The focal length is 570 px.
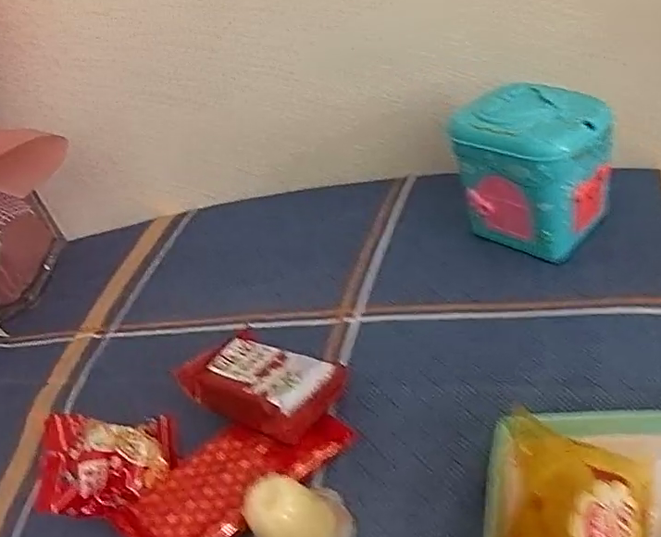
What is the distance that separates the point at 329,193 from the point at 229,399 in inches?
8.95

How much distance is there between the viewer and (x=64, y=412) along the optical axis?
1.202 feet

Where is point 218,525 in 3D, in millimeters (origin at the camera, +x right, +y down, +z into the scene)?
(-54, 114, 237)

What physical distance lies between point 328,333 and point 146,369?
5.09 inches

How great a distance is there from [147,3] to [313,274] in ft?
0.860

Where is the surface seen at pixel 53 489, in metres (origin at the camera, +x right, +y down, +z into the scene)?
(-0.146, 0.102, 0.252)

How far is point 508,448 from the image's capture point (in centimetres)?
20.6

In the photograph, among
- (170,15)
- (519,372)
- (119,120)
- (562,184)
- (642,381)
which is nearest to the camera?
(642,381)

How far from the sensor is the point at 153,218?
0.544 meters

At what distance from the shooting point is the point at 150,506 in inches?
9.85

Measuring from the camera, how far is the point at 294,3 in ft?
1.263

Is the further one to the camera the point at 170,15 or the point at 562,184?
the point at 170,15

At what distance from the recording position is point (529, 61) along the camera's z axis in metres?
0.367

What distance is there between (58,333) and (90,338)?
5.1 cm

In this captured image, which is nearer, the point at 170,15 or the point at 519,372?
the point at 519,372

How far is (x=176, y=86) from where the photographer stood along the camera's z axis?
0.449 m

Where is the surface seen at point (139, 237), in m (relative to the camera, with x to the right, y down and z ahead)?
(-0.180, -0.037, 0.523)

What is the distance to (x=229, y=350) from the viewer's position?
1.019ft

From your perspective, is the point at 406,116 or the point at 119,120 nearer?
the point at 406,116

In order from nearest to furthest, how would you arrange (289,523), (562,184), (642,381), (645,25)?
(289,523) < (642,381) < (562,184) < (645,25)

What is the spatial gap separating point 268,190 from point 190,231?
0.248ft

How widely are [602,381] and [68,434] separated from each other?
27.9cm

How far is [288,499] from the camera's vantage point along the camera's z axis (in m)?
0.217
